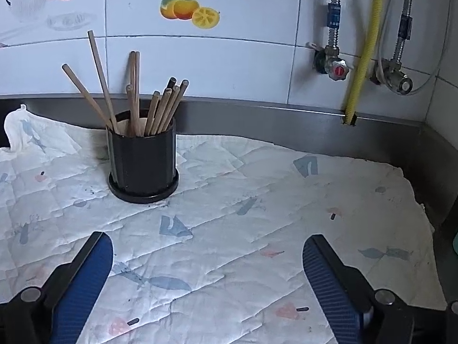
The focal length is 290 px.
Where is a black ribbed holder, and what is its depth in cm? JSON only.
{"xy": [142, 163], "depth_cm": 39.7}
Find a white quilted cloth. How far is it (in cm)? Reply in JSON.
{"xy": [205, 338], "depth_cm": 24.5}
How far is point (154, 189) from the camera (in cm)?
42.6
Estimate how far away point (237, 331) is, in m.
0.25
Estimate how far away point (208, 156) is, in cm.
51.4
